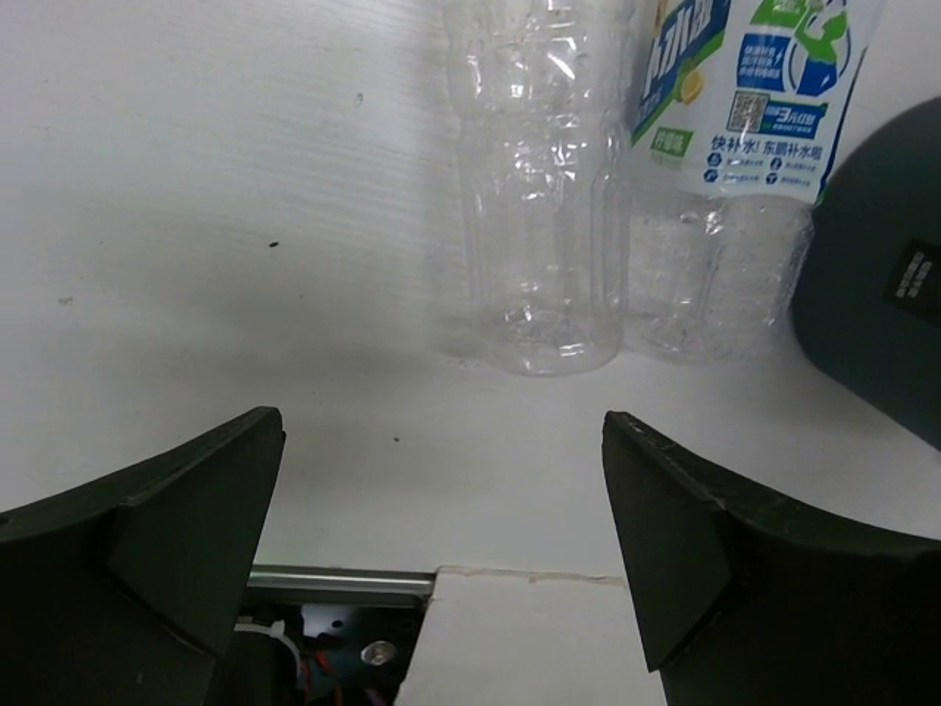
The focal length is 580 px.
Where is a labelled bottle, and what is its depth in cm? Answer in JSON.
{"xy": [537, 66], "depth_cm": 18.0}
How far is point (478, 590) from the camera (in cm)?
34.1
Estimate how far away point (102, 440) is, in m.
0.261
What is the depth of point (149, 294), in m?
0.238
